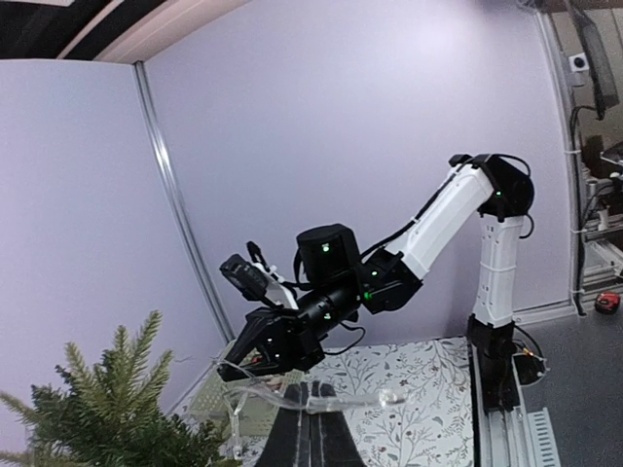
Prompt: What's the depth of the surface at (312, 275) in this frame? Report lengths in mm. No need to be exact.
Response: approximately 404 mm

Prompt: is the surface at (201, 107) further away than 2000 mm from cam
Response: no

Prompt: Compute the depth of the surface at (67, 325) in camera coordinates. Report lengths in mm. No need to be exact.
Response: approximately 562 mm

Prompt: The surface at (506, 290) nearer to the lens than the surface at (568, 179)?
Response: yes

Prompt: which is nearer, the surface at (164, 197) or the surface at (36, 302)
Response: the surface at (36, 302)

